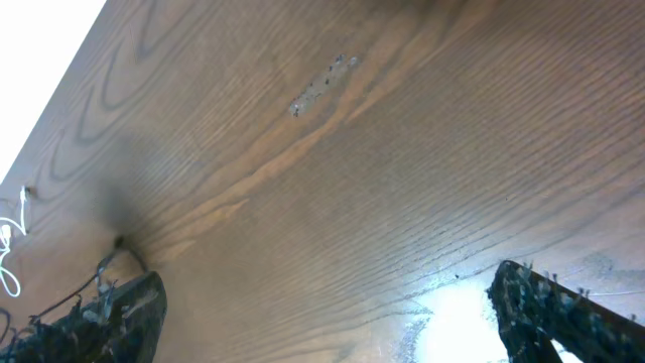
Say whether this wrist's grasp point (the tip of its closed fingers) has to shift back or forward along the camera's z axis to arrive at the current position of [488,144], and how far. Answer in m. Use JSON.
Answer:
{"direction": "forward", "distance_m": 0.152}

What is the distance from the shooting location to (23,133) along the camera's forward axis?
57.5 centimetres

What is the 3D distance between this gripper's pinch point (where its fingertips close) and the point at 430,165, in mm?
201

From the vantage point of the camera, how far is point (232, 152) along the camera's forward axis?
36.6 cm

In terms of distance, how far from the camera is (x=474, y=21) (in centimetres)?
24.3

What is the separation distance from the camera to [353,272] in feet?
1.02

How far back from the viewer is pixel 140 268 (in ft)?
1.53

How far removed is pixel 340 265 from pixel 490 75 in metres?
0.21

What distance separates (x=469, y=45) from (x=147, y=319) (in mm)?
265

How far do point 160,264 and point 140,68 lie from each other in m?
0.26

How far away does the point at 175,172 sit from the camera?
41.2cm

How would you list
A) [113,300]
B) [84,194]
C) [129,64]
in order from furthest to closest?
1. [84,194]
2. [129,64]
3. [113,300]

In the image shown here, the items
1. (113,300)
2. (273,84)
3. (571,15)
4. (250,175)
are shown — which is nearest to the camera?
(113,300)

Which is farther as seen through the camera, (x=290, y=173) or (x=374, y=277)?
(x=290, y=173)

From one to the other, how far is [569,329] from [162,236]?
0.46 metres

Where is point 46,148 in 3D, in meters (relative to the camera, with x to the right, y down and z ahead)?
(-0.471, -0.054, 0.560)

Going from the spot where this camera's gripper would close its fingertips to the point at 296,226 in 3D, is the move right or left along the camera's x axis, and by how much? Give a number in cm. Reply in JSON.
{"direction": "left", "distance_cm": 2.3}

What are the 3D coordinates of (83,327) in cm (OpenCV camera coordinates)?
(-4.8, 3.0, 6.5)

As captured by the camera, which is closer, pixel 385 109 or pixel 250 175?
pixel 385 109

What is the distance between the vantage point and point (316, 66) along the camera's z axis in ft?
1.01

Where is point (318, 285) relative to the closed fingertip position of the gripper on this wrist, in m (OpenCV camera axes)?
(0.000, 0.072, 0.235)

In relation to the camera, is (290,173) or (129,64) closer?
(290,173)

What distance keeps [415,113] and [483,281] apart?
0.14 meters

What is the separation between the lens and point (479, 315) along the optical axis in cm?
26.2

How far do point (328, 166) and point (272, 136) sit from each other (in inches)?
2.76

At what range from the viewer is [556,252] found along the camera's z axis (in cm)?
23.3

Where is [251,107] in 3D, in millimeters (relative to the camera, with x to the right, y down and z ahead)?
(-72, -77, 348)
